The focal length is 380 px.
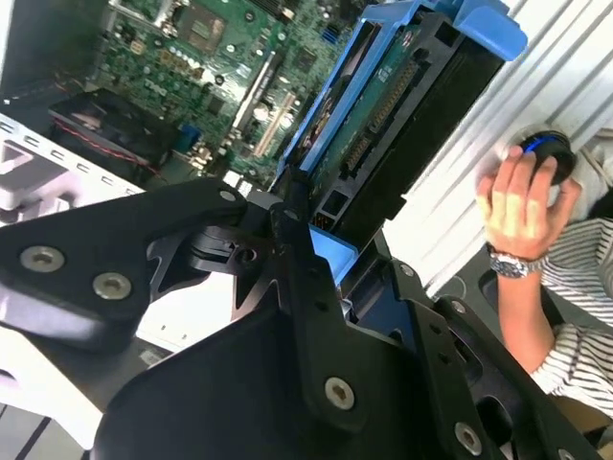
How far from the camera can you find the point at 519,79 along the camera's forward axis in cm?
43.2

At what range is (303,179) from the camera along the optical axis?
14.8 cm

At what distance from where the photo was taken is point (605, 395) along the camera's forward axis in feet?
1.986

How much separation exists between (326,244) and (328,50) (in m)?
0.350

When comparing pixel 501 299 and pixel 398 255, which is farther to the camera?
pixel 501 299

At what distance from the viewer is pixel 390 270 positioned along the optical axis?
0.123 m

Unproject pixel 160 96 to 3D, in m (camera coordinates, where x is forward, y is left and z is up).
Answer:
(0.444, 0.169, 0.155)

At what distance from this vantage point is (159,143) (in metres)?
0.375

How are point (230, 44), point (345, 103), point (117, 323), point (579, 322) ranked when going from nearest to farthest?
point (117, 323) → point (345, 103) → point (230, 44) → point (579, 322)

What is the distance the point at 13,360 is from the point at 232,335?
3.7 centimetres

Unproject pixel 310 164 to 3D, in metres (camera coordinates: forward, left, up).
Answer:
(0.154, -0.003, 0.026)

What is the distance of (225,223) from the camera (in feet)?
0.347

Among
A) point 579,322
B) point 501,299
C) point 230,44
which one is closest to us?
point 230,44

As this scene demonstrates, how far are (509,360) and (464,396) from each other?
1.30 inches

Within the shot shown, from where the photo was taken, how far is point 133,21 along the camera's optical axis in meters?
0.404

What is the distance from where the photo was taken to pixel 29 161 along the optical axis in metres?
0.425

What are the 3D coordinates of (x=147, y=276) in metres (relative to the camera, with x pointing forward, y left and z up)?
(0.073, 0.030, -0.009)

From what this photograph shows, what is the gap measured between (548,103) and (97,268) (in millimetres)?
520

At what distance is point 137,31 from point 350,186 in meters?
0.399

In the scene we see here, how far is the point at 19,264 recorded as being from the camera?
62 mm

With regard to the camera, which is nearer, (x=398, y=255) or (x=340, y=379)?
(x=340, y=379)

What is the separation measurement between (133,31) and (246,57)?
125 mm

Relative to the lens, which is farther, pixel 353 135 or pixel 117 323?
pixel 353 135
